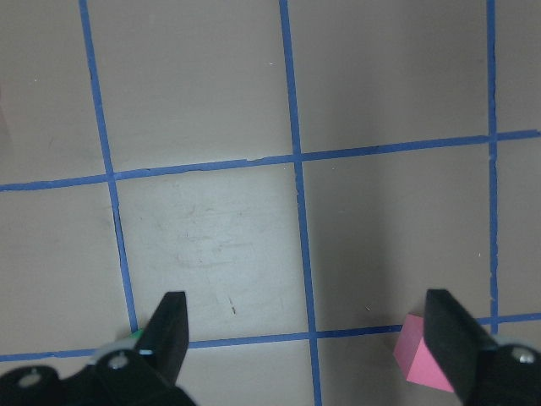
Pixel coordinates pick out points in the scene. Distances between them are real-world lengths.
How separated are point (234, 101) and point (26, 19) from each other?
273mm

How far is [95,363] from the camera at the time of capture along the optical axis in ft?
0.327

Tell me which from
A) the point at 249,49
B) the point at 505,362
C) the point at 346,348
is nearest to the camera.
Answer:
the point at 505,362

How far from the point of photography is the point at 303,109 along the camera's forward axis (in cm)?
48.2

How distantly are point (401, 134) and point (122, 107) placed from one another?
0.345 m

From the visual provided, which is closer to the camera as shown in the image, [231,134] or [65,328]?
[231,134]

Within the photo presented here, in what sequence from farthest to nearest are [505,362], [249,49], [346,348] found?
[346,348], [249,49], [505,362]

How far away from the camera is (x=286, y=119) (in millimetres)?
483

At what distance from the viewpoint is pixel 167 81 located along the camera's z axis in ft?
1.580

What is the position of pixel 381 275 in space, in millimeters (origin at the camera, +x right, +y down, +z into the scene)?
(139, 90, 500)

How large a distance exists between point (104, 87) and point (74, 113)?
1.97 inches

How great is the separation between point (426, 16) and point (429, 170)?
18.4 centimetres

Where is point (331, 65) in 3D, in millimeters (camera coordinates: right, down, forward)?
(72, -168, 475)

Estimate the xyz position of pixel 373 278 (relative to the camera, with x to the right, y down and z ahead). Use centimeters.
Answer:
(12.8, 9.5, 50.1)

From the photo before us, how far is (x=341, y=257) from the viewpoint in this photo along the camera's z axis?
0.500m

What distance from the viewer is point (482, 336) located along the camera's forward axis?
0.112 metres

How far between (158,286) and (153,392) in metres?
0.445

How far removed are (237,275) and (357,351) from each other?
0.605ft

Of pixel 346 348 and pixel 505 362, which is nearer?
pixel 505 362

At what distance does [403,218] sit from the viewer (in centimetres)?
49.2

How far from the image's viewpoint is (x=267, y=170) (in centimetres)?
49.1

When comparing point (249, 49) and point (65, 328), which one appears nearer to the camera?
point (249, 49)

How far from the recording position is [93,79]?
19.03 inches
